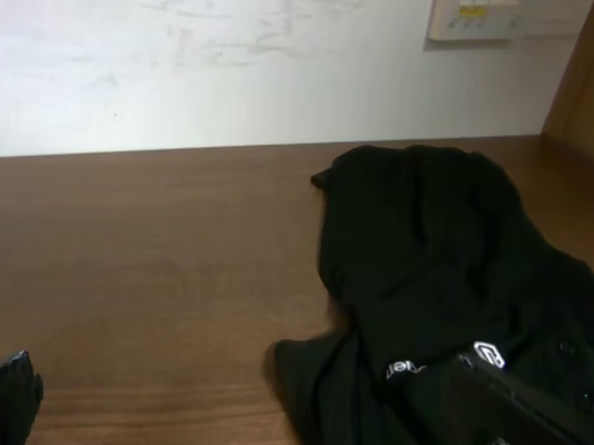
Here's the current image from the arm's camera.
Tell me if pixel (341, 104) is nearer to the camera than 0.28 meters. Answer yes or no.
No.
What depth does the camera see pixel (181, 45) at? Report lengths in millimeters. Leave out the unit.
531
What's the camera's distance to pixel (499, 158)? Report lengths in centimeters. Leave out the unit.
64.5
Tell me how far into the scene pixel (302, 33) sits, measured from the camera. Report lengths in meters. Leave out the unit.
0.559
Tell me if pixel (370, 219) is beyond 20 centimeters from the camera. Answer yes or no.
Yes.
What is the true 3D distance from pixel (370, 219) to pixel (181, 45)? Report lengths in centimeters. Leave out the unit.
31.7
